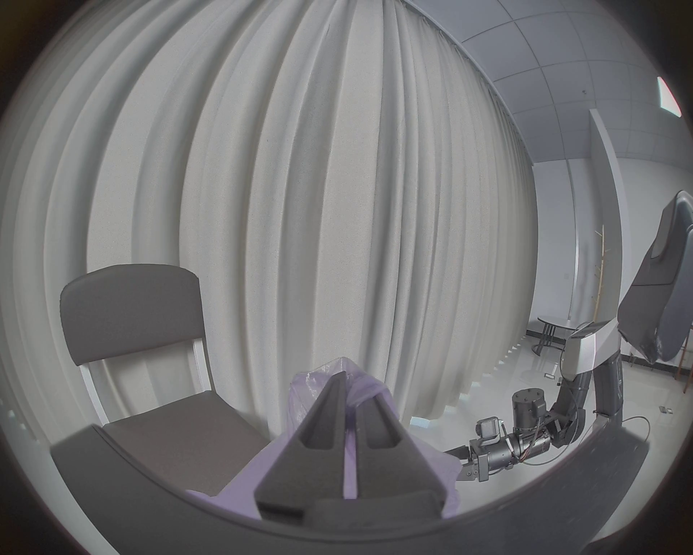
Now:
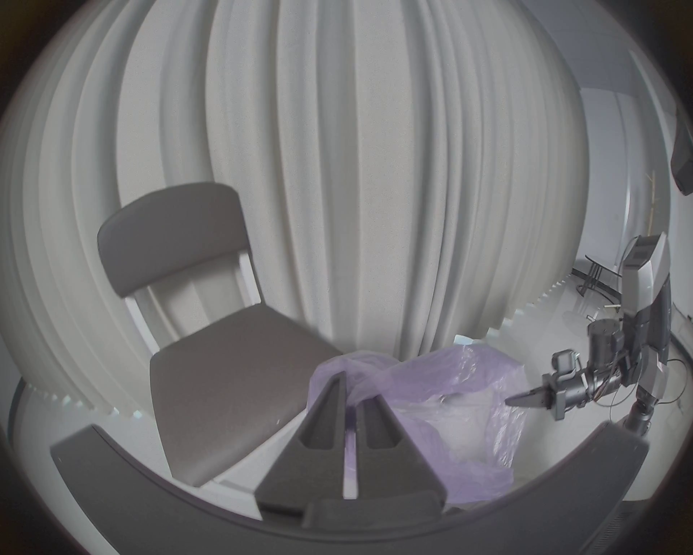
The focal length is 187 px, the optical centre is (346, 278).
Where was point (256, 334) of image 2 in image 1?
[206, 426]
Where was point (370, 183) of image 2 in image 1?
[326, 290]
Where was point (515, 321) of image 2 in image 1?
[472, 394]
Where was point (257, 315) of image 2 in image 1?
[206, 403]
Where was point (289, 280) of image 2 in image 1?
[241, 374]
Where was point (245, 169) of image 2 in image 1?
[208, 265]
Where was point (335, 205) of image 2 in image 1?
[290, 315]
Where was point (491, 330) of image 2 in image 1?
[447, 407]
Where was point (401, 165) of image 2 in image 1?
[355, 276]
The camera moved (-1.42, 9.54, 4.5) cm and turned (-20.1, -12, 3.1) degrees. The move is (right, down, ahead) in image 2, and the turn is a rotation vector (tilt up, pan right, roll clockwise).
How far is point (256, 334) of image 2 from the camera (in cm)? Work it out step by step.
Same point in image 1: (206, 426)
Lens distortion: too large to triangulate
Depth by eye ≈ 42.7 cm
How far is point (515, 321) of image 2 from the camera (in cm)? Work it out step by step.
Same point in image 1: (472, 394)
Lens distortion: too large to triangulate
Depth by eye ≈ 97.9 cm
